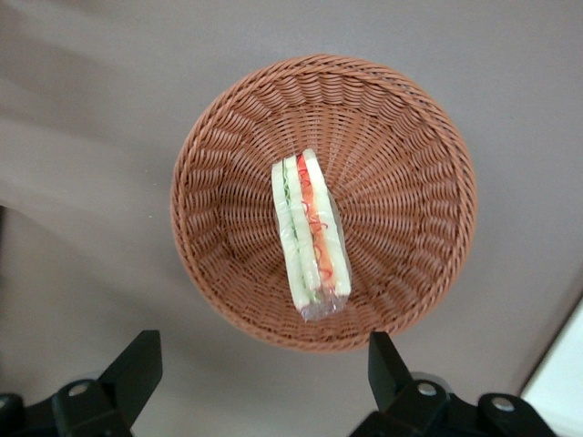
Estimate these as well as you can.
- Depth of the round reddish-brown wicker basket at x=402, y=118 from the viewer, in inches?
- 13.0 in
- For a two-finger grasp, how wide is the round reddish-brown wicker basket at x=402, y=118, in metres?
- 0.287 m
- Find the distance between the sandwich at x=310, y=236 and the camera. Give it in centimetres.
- 29.9 cm
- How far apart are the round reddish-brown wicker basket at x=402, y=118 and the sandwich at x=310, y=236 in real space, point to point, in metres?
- 0.143 m
